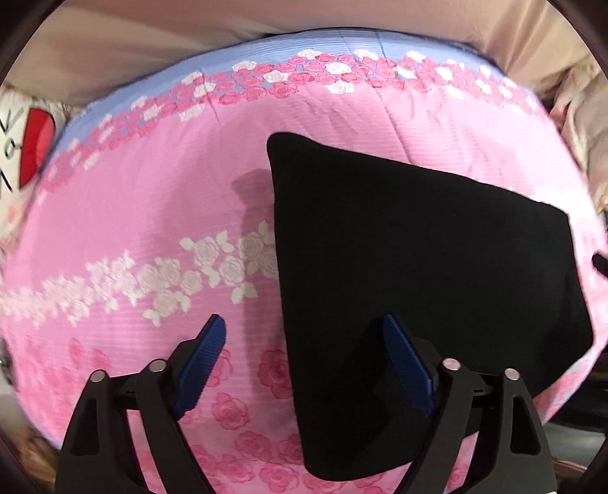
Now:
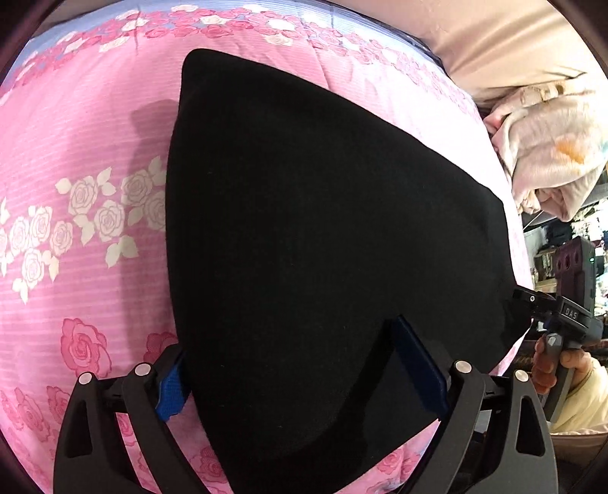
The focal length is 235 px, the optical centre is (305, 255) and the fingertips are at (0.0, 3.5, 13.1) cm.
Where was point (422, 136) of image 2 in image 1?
[488, 160]
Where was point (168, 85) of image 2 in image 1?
[258, 154]
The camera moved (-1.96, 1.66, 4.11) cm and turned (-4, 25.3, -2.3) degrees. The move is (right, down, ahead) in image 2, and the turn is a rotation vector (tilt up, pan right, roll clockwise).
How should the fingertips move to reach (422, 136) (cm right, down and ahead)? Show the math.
In image 1: (488, 160)
Lens distortion: too large to triangulate
Depth: about 23.6 cm
Right of the camera: about 14.4 cm
Down from the camera: about -14.6 cm
Offset = (right, down, depth) - fingertips = (14.4, -14.6, 23.6) - (0.0, 3.5, 13.1) = (14.4, -18.1, 10.5) cm
If I closed now, would that point be between the fingertips? no
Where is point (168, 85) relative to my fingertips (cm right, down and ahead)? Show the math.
In image 1: (258, 154)
Lens distortion: too large to triangulate
Depth: about 12.2 cm
Right of the camera: about -10.5 cm
Down from the camera: about -13.1 cm
Offset = (right, down, depth) - fingertips = (-10.5, -13.1, 12.2) - (0.0, 3.5, 13.1) = (-10.5, -16.6, -0.9) cm
If I closed now, would that point be between the fingertips? no
